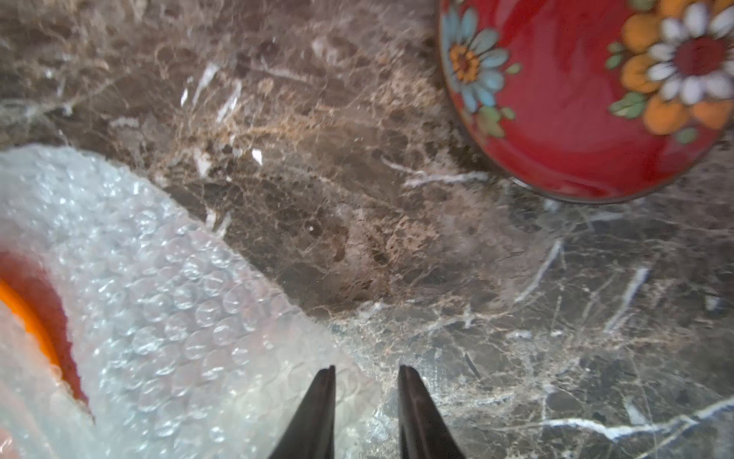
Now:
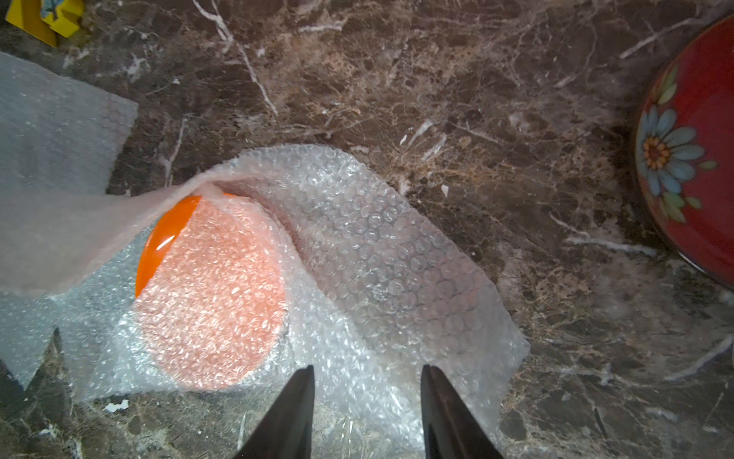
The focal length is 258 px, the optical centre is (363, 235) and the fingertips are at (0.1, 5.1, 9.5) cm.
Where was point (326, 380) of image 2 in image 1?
out of view
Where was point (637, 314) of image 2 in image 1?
[483, 245]
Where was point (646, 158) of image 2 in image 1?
[456, 71]
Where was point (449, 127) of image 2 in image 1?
[242, 70]
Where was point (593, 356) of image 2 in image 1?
[453, 302]
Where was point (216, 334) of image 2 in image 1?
out of view
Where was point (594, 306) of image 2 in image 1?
[445, 250]
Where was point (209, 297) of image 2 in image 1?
out of view
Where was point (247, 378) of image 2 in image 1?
out of view
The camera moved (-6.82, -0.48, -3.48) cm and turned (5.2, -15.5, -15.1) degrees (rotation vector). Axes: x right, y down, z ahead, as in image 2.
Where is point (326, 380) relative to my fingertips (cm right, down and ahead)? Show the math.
Match in image 1: out of view, so can't triangulate
Depth ≈ 16.9 cm
Right of the camera ≈ -2.4 cm
Down from the camera ≈ 8.9 cm
Offset = (right, down, depth) − fingertips = (-2.4, 8.9, 16.9) − (0.1, 5.1, 9.5) = (-2.5, 3.8, 7.4) cm
If I closed now, would that point be between the fingertips? no
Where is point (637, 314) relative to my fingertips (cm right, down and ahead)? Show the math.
Match in image 1: (483, 245)
Lens distortion: small
Without the rotation = (483, 245) rotated by (-5.2, 15.5, 15.1) degrees = (573, 320)
Disparity in x = 573 − 637 = -64 px
Pixels from centre = 573 − 363 = 210 px
Depth = (focal length × move right − pixels from centre × move ahead) ÷ disparity = (258 × (-6.82) − 210 × (-3.48)) ÷ (-64) = (-1759.56 − (-730.8)) ÷ (-64) = -1028.76 ÷ (-64) = 16.1 cm
Right of the camera ≈ 17.2 cm
Down from the camera ≈ 4.6 cm
Offset = (right, down, depth) − fingertips = (17.2, 4.6, 16.1) − (0.1, 5.1, 9.5) = (17.1, -0.5, 6.6) cm
If I closed now, would that point be between the fingertips? no
